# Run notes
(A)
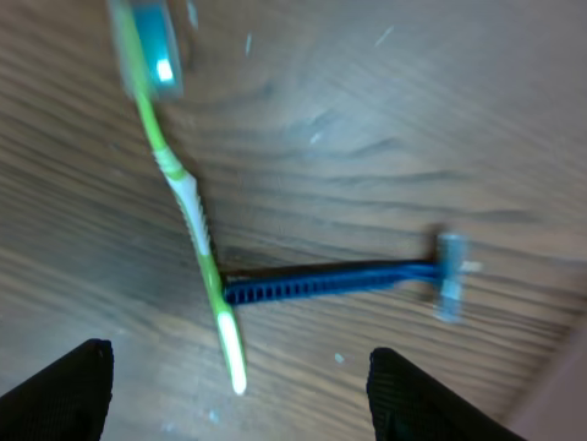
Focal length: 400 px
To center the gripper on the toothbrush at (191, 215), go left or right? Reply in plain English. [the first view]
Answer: For the toothbrush at (191, 215), it's left.
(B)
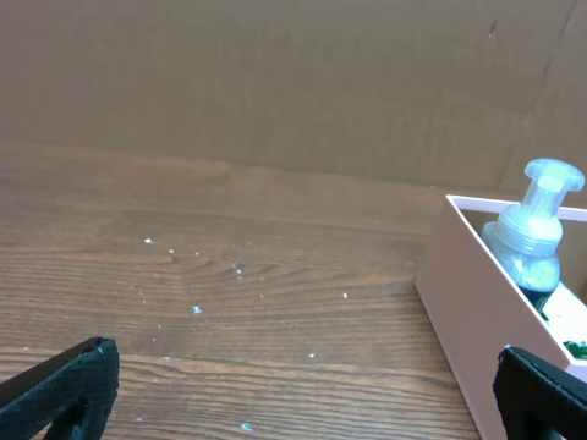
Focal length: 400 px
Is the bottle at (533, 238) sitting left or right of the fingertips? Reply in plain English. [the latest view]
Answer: Should be right.
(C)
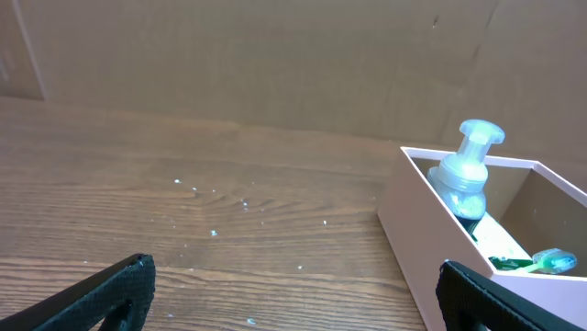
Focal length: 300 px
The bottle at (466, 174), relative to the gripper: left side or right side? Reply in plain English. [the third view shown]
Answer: Hmm, right.
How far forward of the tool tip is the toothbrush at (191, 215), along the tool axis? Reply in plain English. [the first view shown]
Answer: That'd be 94 millimeters.
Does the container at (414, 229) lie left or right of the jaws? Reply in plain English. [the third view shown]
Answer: My answer: right.
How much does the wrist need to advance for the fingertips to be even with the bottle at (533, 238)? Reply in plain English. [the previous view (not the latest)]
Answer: The bottle at (533, 238) is 168 millimeters ahead.
